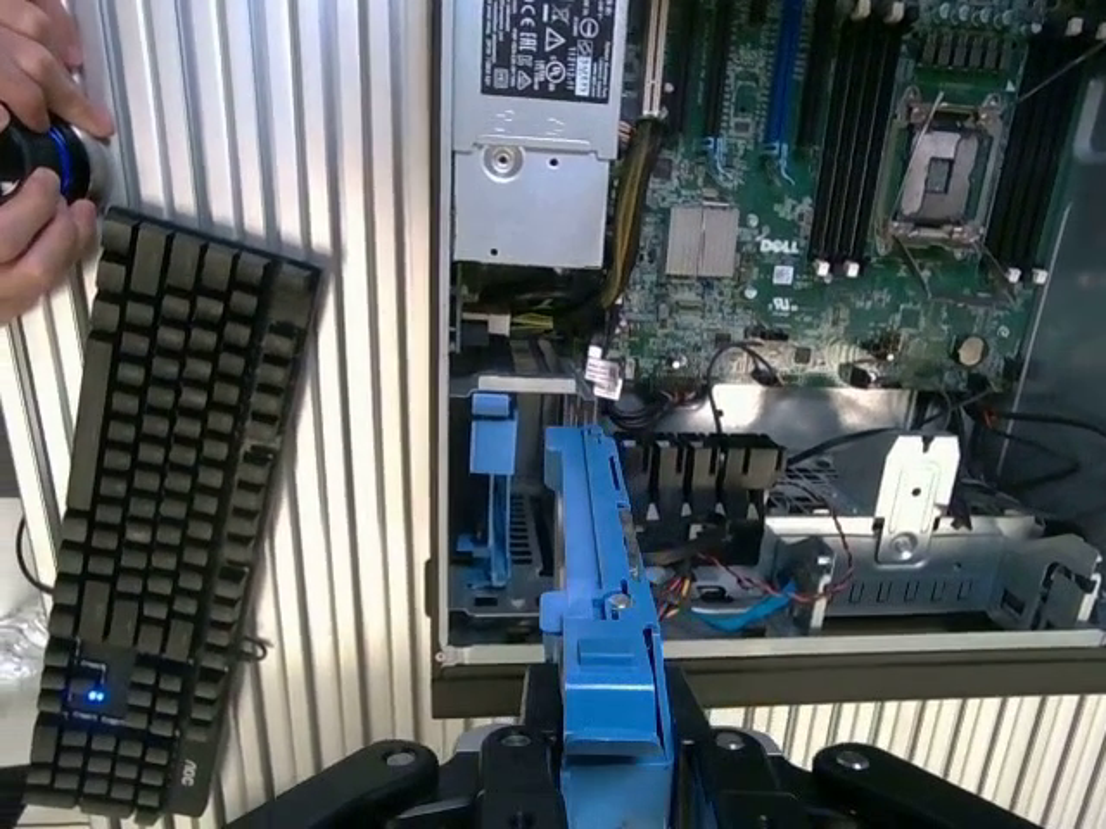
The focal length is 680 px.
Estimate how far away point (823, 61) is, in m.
0.415
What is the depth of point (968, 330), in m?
0.483
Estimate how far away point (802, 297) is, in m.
0.462
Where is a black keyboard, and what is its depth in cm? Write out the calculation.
Pixel: (201, 318)
Edges: (68, 505), (259, 537)
Span in the image = √((259 − 68)² + (537 − 505)²) = 194 px
Actual span ≈ 12.2 cm
Depth = focal length × actual span / span in the image = 680 × 12.2 / 194 = 42.8 cm
